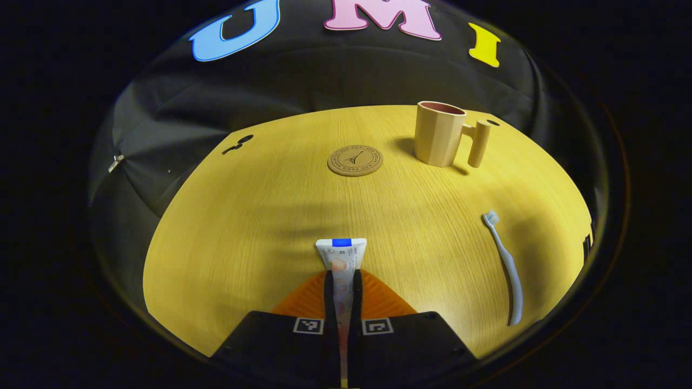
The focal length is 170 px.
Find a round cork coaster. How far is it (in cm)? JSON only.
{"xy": [354, 161], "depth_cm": 27.3}
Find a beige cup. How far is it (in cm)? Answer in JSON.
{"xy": [440, 127], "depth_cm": 18.6}
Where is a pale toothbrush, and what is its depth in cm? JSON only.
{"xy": [491, 218], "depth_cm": 16.0}
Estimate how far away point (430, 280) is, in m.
0.134
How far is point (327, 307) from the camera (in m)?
0.085
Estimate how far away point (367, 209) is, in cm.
20.4
